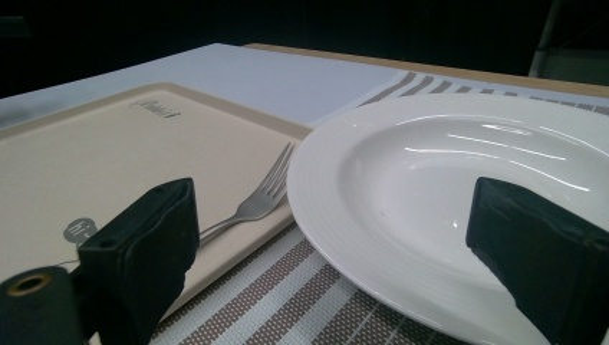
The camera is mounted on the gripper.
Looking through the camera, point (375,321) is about 0.14 m away.
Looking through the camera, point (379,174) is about 0.21 m away.
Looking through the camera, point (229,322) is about 0.15 m away.
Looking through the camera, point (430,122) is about 0.24 m away.
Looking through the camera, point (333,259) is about 0.13 m away.
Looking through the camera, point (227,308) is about 0.15 m away.
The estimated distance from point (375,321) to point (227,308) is 0.07 m.
